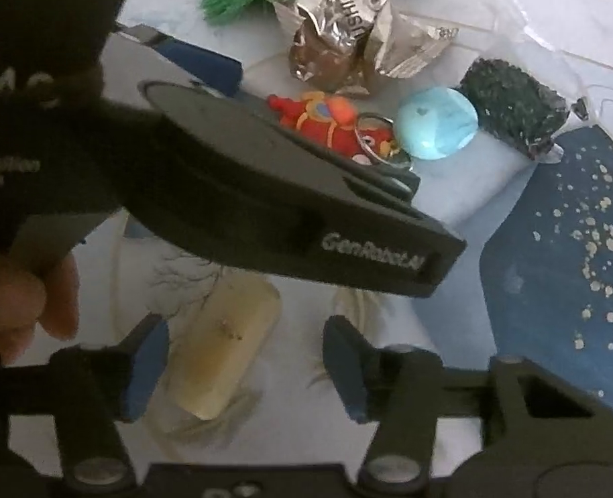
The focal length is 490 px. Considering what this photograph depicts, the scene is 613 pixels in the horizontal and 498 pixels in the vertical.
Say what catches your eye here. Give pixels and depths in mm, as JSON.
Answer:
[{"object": "cream bar", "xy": [224, 346], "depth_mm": 159}]

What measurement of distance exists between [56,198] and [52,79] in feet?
0.079

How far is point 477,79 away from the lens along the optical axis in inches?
8.17

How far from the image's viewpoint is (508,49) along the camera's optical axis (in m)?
0.241

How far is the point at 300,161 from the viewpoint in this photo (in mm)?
104

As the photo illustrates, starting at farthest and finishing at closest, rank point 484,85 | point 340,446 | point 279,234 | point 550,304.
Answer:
point 484,85
point 550,304
point 340,446
point 279,234

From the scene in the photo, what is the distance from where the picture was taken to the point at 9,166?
0.064 meters

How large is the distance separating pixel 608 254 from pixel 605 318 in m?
0.030

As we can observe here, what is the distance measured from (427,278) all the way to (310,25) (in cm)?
12.8

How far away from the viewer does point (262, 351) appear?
17.6 cm

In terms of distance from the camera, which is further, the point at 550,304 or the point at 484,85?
the point at 484,85

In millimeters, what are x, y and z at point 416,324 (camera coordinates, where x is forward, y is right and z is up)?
(181, 41, -28)

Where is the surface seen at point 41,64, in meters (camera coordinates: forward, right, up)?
(0.057, -0.035, 0.024)

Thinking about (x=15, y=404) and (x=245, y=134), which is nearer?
(x=15, y=404)

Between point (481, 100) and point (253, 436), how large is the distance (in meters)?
0.167

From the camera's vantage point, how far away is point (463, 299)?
0.185 metres

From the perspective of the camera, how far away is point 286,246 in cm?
9.6

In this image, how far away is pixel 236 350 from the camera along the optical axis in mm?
160
